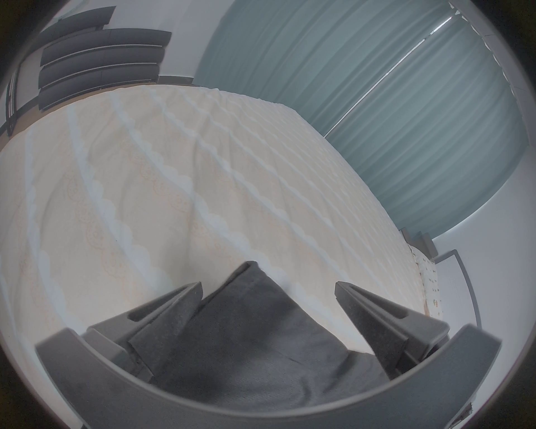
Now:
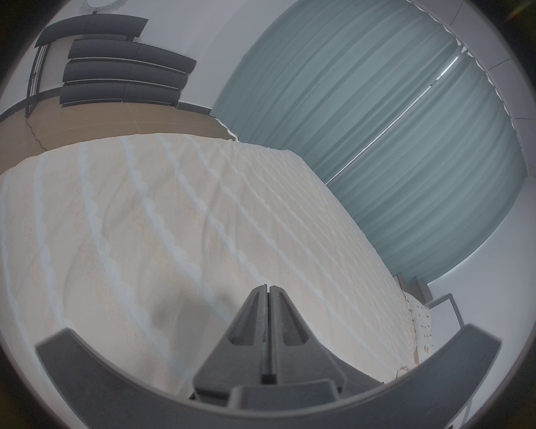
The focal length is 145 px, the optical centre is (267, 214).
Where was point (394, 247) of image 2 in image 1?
[398, 200]
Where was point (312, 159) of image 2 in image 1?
[307, 113]
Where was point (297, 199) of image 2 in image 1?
[294, 140]
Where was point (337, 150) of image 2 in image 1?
[333, 102]
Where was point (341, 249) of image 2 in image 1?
[346, 190]
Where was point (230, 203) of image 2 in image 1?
[222, 133]
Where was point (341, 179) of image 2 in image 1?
[339, 130]
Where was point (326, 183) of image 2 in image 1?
[324, 135]
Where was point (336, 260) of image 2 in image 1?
[342, 198]
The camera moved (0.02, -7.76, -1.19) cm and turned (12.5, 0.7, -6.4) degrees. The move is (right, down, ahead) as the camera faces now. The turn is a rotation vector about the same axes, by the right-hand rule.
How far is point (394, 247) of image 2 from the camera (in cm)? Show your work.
In image 1: (398, 200)
Lens distortion: too large to triangulate
Estimated depth ≈ 113.4 cm
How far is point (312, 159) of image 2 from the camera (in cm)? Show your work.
In image 1: (307, 113)
Lens distortion: too large to triangulate
Estimated depth ≈ 127.6 cm
